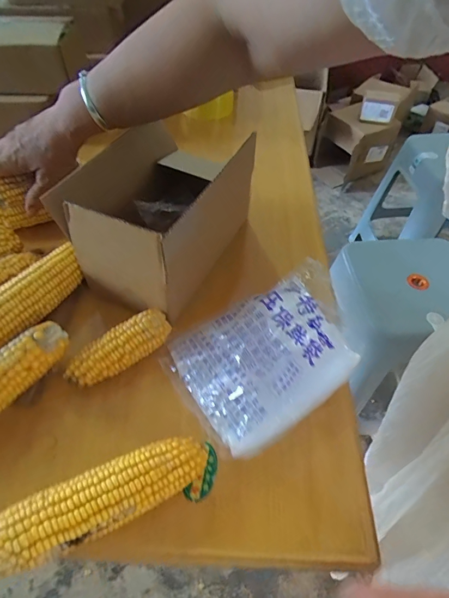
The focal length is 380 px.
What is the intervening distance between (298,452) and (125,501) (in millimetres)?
152

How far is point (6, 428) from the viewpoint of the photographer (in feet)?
1.132

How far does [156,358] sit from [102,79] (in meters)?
0.289

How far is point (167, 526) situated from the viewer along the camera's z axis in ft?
0.988

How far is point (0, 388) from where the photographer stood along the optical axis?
1.067ft

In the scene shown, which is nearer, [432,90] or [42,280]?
[42,280]

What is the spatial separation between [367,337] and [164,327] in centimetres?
67.0

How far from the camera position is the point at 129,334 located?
367 mm

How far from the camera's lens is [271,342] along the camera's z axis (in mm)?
357

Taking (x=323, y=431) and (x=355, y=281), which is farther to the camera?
(x=355, y=281)

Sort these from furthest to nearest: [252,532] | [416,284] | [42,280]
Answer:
[416,284], [42,280], [252,532]

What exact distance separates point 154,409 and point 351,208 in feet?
4.780

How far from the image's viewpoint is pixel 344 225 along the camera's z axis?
1.546 meters

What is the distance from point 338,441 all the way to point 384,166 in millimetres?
1673

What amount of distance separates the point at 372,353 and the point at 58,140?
2.596 feet

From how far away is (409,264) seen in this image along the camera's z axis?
0.913 m

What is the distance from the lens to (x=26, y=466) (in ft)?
1.089

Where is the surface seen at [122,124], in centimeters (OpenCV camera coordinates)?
(-11.5, -19.6, 42.7)

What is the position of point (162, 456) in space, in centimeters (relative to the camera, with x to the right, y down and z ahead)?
(-4.8, 12.2, 29.4)

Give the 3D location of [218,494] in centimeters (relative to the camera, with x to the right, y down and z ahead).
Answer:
(-0.5, 16.3, 31.5)

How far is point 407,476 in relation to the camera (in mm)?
490

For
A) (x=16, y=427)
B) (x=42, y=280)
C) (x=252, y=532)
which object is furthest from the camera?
(x=42, y=280)
